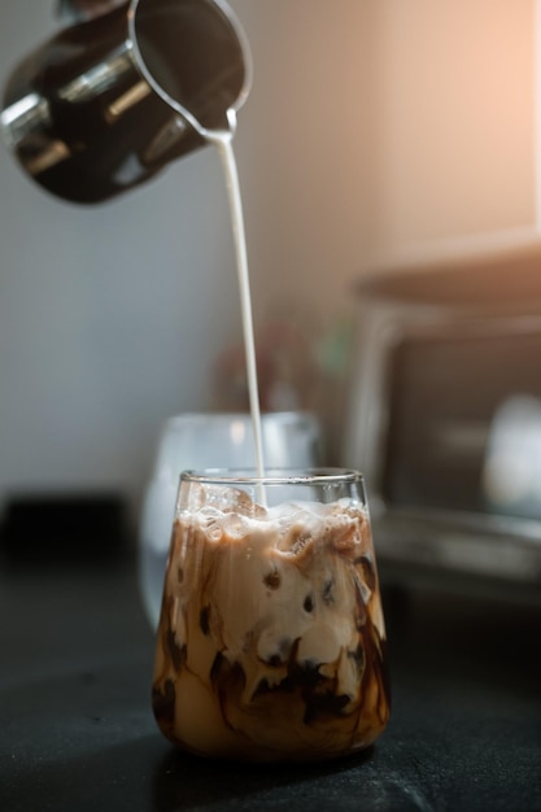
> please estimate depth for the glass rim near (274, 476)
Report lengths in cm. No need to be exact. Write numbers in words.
sixty-one centimetres
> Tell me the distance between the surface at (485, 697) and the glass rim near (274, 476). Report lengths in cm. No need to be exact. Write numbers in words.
thirteen centimetres
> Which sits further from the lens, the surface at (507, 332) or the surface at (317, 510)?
the surface at (507, 332)
